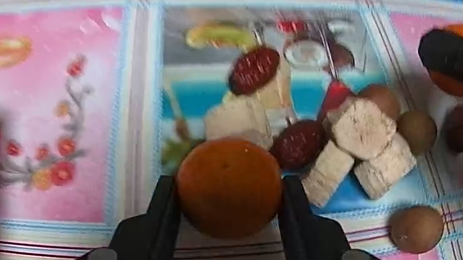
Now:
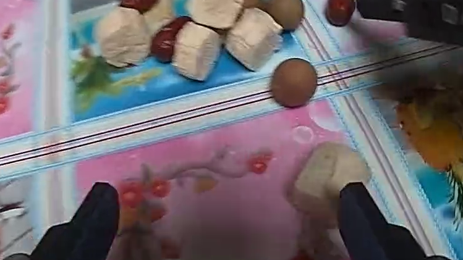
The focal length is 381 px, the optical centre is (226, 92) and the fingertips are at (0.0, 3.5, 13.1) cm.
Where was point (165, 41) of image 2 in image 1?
[292, 151]
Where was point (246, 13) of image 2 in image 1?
[391, 145]
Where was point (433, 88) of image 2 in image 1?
out of view
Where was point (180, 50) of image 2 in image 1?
[315, 179]
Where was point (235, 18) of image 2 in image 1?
[381, 150]
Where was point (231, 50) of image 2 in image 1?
[360, 177]
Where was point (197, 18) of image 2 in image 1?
[341, 142]
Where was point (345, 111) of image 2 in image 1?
[449, 259]
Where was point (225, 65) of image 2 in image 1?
[347, 190]
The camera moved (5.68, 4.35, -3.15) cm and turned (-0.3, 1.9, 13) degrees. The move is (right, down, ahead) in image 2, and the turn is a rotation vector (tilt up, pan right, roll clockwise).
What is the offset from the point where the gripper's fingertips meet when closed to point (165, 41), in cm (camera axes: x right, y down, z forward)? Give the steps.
In image 1: (292, 151)
Lens distortion: small
Corrected for the turn = (292, 151) rotated by (0.3, -1.9, -13) degrees = (290, 134)
Parallax in x = 290 - 165 = 125 px
Pixels from centre = 290 - 226 = 64 px
Depth = (focal length * move right - pixels from centre * move ahead) / parallax = (381 * 5.68 - 64 * (-3.15)) / 125 = (2164.08 - (-201.6)) / 125 = 2365.68 / 125 = 18.9 cm
Right of the camera = (x - centre x) * depth / focal length = (165 - 226) * 18.9 / 381 = -3.0 cm
Down from the camera = (y - centre y) * depth / focal length = (41 - 92) * 18.9 / 381 = -2.5 cm
Offset = (right, down, depth) - fingertips = (-3.0, -2.5, 18.9) - (0.0, 3.5, 13.1) = (-3.0, -6.0, 5.8) cm
Is that point where the fingertips would close? no
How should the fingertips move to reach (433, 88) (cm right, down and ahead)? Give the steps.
In image 1: out of view, so can't triangulate
Depth by eye: about 18.6 cm
Right of the camera: about 11.2 cm
Down from the camera: about -0.2 cm
Offset = (right, down, depth) - fingertips = (11.2, -0.2, 18.6) - (0.0, 3.5, 13.1) = (11.2, -3.7, 5.5) cm
Is that point where the fingertips would close? no
